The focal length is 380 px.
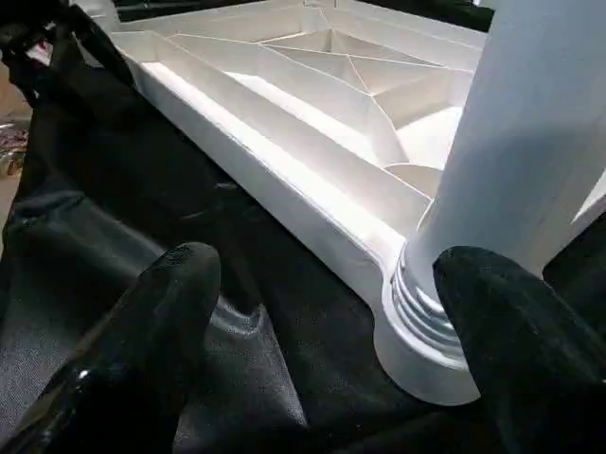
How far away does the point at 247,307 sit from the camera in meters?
0.214

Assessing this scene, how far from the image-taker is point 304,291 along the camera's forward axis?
22.4cm

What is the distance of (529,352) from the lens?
0.224ft

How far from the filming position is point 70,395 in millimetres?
57

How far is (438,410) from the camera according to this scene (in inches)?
6.80

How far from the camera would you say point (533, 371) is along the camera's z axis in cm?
6.7

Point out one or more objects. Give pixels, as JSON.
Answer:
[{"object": "corner socket", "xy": [420, 349]}]
